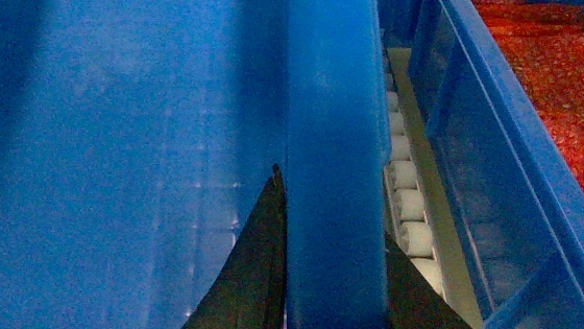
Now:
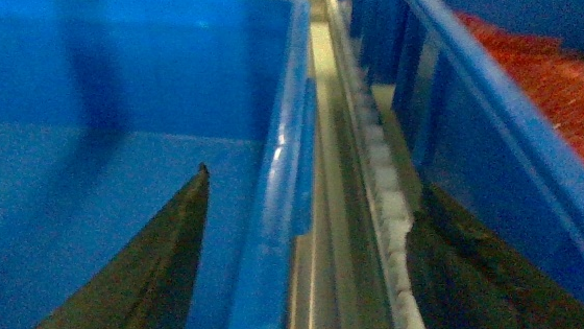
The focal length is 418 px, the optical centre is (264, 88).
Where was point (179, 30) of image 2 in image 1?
hidden
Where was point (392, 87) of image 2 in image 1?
[408, 51]
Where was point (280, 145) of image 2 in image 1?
moved
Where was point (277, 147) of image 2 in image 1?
moved
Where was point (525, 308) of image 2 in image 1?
on the gripper
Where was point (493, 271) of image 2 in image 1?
on the gripper
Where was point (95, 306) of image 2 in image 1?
on the gripper
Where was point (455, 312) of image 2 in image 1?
on the gripper
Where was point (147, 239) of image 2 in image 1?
on the gripper
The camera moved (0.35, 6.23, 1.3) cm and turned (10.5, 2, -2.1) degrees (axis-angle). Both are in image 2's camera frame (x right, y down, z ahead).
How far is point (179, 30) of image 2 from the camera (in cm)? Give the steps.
In image 1: hidden, so can't triangulate
Depth: about 39.7 cm
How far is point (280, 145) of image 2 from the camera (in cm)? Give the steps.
In image 1: it moved, so can't triangulate
Depth: about 20.1 cm
